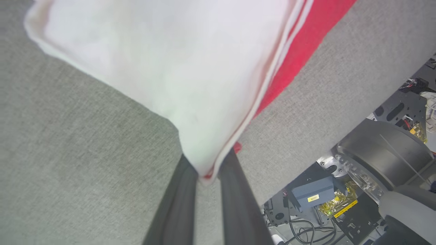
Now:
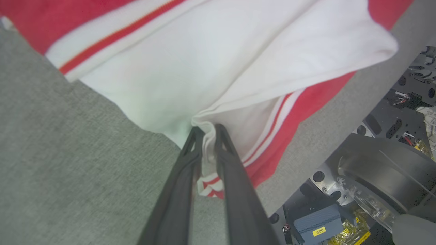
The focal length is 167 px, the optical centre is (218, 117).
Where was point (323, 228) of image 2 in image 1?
[317, 195]
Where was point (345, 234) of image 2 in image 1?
[335, 201]
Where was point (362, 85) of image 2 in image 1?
[378, 86]
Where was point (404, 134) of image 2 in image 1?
[404, 117]
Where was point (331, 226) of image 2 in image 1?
[324, 194]
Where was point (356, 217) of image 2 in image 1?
[347, 188]
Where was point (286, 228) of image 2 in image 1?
[284, 194]
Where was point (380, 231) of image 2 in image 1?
[366, 200]
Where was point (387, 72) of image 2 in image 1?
[402, 74]
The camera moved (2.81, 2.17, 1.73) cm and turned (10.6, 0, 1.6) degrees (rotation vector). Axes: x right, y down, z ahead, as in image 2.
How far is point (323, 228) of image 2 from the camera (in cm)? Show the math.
Same point in image 1: (317, 195)
Lens distortion: too large to triangulate
Depth by eye ≈ 39.8 cm
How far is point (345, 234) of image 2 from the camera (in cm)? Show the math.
Same point in image 1: (335, 201)
Lens distortion: too large to triangulate
Depth by eye ≈ 42.9 cm
